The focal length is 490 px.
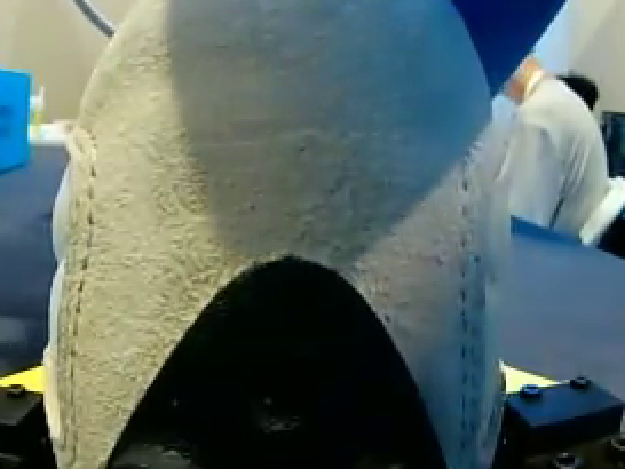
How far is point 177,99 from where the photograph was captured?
0.05 metres

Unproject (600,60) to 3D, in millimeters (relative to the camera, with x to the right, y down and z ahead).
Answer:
(1690, -935, 2307)

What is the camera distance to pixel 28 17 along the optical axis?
214.9cm

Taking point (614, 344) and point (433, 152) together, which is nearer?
point (433, 152)

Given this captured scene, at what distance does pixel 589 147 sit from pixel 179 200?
1.07 meters

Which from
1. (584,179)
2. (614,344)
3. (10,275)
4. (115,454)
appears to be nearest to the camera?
(115,454)

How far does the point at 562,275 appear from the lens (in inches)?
13.12

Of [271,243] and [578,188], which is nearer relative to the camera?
[271,243]

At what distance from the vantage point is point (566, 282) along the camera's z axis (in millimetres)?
315

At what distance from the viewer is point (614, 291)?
29.7 cm

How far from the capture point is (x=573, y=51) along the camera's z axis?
2.21m

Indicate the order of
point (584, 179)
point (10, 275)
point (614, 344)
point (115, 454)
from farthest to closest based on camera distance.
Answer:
point (584, 179)
point (10, 275)
point (614, 344)
point (115, 454)

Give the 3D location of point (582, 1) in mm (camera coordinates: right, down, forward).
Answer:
(1553, -1241, 2180)

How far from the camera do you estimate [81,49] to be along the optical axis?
86.41 inches

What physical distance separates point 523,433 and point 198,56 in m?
0.07

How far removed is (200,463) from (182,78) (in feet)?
0.15

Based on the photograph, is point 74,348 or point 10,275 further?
point 10,275

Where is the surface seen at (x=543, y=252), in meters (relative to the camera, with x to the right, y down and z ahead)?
(0.204, 0.021, 0.395)

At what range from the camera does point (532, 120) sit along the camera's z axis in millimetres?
891

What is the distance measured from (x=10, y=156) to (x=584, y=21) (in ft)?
9.07

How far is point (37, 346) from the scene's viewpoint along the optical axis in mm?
178

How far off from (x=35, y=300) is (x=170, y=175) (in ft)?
0.70
